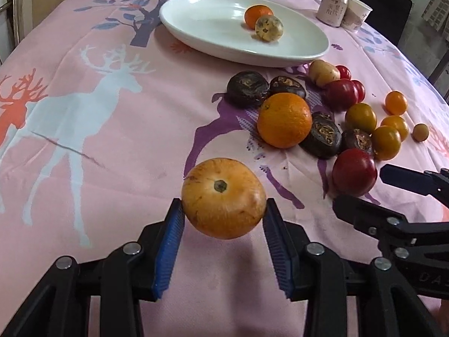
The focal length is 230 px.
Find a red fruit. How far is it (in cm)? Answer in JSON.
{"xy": [354, 170], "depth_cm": 15.9}
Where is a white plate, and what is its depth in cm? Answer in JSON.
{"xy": [208, 22], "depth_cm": 33.1}
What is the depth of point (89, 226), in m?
0.13
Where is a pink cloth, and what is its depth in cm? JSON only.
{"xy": [130, 107], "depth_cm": 20.0}
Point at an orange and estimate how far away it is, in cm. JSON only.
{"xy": [285, 116], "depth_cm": 17.1}
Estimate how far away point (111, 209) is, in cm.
14.1
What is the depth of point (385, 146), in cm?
19.4
